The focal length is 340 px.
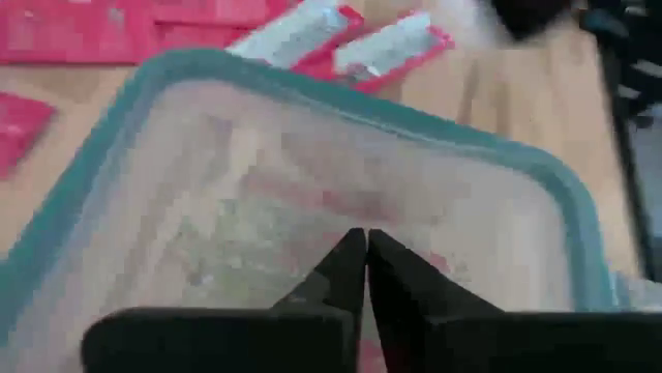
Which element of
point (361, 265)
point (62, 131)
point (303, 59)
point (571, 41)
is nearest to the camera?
point (361, 265)

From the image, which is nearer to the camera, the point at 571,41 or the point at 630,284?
the point at 630,284

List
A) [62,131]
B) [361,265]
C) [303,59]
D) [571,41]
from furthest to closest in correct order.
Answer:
[571,41] > [303,59] > [62,131] > [361,265]

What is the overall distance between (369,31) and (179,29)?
144mm

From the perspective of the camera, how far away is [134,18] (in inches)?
9.08

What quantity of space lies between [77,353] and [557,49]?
406mm

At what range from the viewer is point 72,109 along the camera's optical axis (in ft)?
0.64

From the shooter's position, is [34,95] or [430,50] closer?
[34,95]

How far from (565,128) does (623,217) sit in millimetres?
75

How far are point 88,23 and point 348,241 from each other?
9.66 inches

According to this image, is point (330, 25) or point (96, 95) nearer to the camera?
point (96, 95)

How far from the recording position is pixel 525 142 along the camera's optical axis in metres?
0.25

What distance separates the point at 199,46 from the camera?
0.23m

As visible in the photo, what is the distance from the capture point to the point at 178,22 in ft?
0.77

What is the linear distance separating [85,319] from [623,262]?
1.015 feet

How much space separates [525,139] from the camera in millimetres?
248

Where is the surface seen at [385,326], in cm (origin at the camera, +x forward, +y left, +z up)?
(8.7, -1.3, -3.6)

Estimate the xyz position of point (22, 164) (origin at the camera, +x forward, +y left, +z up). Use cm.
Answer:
(17.6, 16.5, 1.3)

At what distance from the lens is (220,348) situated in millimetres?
35

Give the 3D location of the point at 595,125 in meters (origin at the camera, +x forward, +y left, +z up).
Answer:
(0.267, -0.211, 0.051)

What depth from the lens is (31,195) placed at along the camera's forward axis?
170 mm

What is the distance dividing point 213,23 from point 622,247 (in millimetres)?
323

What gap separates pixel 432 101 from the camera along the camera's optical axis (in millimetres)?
248
